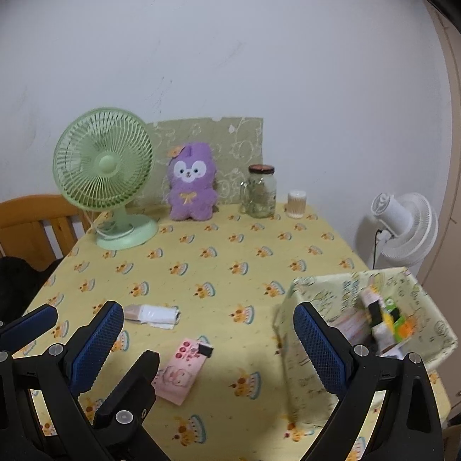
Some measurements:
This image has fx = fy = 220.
how wide would u say the purple plush toy near (x=192, y=197) is
A rough figure will do. Approximately 119 mm.
In this picture, how far from the camera is the pink packet near (x=173, y=381)? A rough figure will do. I'd say 216 mm.
In this image, which is closer: the purple plush toy near (x=192, y=197) or the patterned fabric bin near (x=332, y=295)? Going with the patterned fabric bin.
